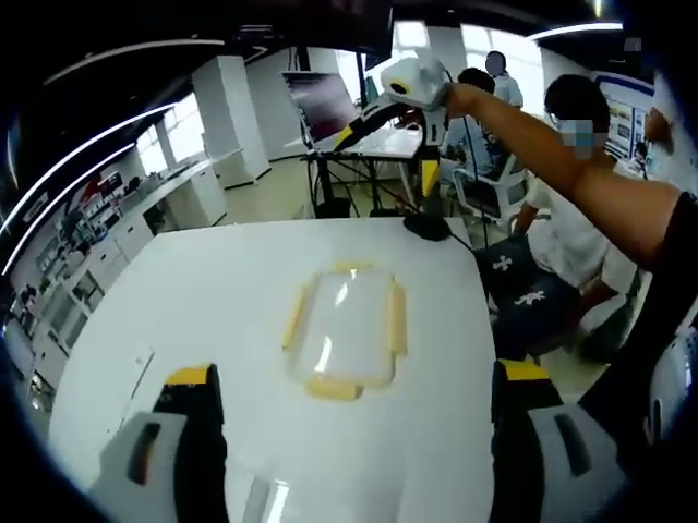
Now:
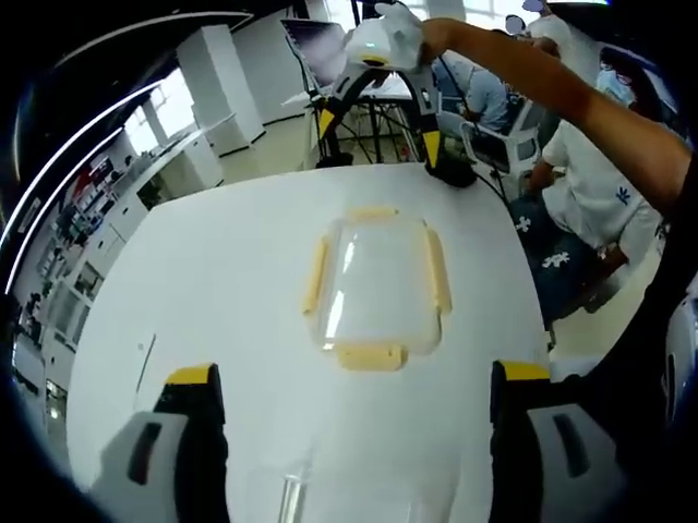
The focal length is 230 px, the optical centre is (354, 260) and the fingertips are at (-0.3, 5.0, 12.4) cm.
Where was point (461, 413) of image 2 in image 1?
[406, 441]
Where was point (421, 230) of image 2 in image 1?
[389, 283]
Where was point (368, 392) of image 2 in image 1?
[327, 418]
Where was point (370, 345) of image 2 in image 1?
[333, 379]
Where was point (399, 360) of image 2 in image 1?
[354, 393]
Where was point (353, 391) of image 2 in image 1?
[316, 416]
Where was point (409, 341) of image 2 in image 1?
[365, 378]
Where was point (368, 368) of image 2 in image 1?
[329, 398]
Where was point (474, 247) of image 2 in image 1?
[436, 300]
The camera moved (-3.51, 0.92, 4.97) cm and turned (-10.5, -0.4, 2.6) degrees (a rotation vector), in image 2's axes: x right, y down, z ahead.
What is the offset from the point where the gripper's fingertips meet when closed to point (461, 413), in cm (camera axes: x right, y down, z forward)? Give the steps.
Same point in image 1: (406, 441)
Lens distortion: too large to triangulate
Estimated depth ~ 16.2 cm
Right of the camera ~ 10.0 cm
Down from the camera ~ 14.3 cm
Offset = (right, down, depth) - fingertips = (10.0, 14.3, 16.2) - (-0.3, 5.0, 12.4) = (10.3, 9.3, 3.8) cm
Between the fingers? no
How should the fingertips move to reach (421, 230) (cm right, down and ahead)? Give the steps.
Same point in image 1: (389, 283)
Lens distortion: too large to triangulate
Estimated depth ~ 31.4 cm
Right of the camera ~ 9.5 cm
Down from the camera ~ -4.3 cm
Offset = (right, down, depth) - fingertips = (9.5, -4.3, 31.4) - (-0.3, 5.0, 12.4) = (9.8, -9.3, 19.0) cm
Between the fingers? no
